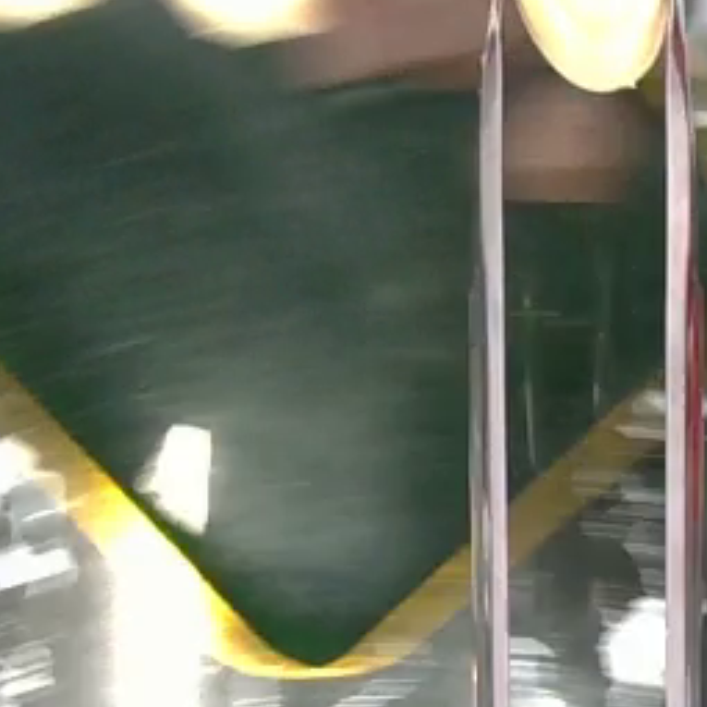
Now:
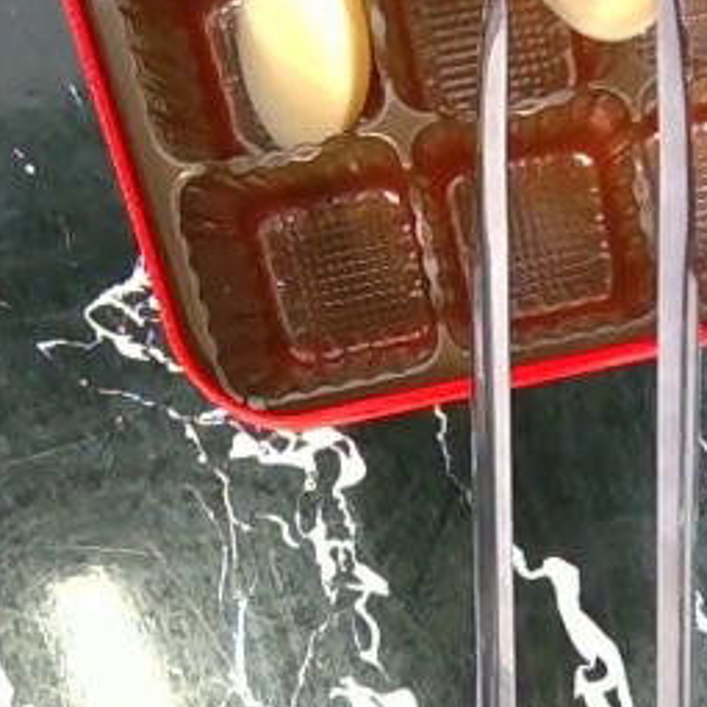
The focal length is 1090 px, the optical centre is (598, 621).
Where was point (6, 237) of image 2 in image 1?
out of view
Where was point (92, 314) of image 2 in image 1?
out of view
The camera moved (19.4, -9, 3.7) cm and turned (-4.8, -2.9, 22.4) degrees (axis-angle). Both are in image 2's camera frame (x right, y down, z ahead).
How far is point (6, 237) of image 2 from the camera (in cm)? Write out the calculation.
In image 1: out of view, so can't triangulate
Depth by eye ~ 23.9 cm
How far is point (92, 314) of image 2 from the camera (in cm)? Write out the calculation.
In image 1: out of view, so can't triangulate
Depth by eye ~ 24.5 cm
